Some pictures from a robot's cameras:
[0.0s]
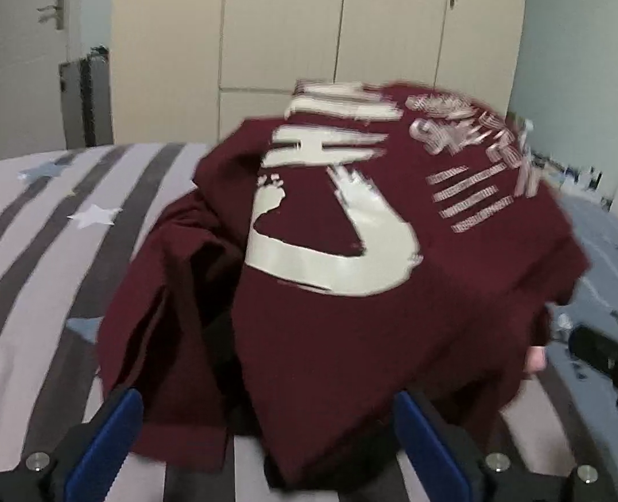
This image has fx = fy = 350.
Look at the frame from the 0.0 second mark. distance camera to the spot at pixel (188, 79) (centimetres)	107.8
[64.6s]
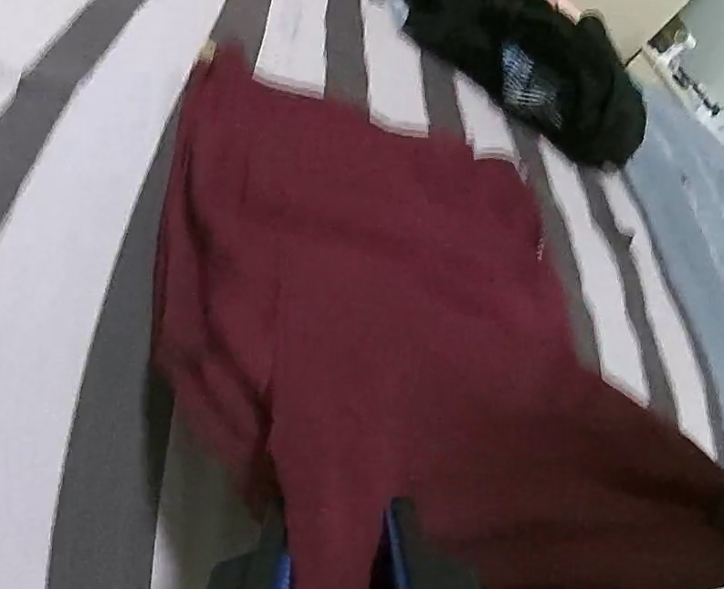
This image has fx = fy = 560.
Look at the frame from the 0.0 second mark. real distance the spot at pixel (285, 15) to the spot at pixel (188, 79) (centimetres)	40.2
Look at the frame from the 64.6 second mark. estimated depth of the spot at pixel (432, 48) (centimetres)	56.3
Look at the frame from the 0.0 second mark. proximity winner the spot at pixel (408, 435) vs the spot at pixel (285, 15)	spot at pixel (408, 435)
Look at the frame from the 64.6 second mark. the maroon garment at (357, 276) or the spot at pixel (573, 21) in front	maroon garment at (357, 276)
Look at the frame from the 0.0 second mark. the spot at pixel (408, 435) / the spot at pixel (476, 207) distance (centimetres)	11.3
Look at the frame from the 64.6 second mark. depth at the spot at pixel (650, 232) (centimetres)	63.1
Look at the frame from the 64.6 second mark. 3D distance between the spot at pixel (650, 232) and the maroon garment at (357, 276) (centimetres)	51.0
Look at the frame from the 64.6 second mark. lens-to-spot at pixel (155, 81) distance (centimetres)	34.2
